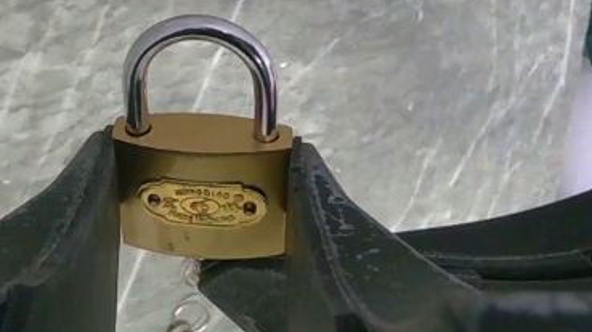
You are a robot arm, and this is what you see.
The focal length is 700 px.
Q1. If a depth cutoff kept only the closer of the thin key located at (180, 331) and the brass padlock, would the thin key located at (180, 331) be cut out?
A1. Yes

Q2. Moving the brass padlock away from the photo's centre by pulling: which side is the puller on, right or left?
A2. Left

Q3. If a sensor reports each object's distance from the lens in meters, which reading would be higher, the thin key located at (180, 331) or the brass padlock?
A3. The thin key

